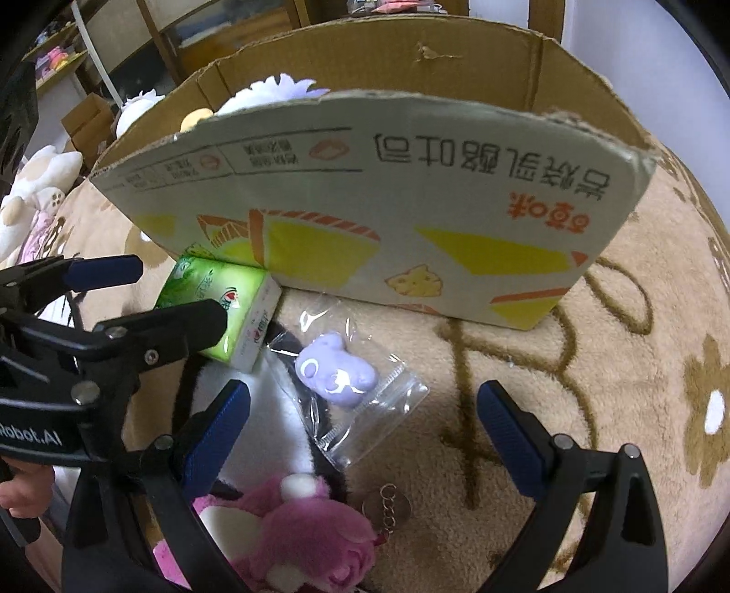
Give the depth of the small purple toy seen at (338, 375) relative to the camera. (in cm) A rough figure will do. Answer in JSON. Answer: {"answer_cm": 13}
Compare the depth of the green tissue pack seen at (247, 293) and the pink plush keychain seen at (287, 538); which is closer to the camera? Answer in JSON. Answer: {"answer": "pink plush keychain"}
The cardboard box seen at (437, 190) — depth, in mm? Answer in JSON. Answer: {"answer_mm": 64}
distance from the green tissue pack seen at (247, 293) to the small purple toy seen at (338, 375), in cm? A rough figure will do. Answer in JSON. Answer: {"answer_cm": 6}
